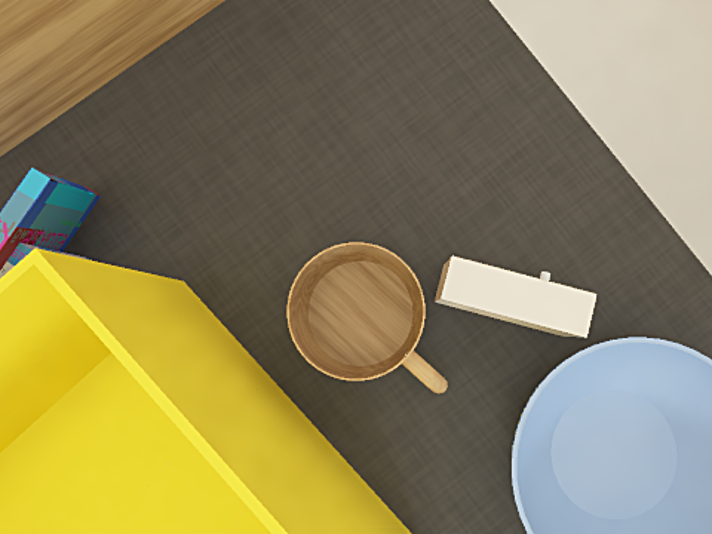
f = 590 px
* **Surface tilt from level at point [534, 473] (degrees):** 46 degrees
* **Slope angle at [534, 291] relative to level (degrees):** 0 degrees
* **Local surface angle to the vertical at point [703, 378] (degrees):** 29 degrees
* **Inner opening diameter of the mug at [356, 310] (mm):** 74 mm
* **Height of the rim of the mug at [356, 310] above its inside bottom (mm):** 61 mm
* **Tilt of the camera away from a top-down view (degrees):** 6 degrees
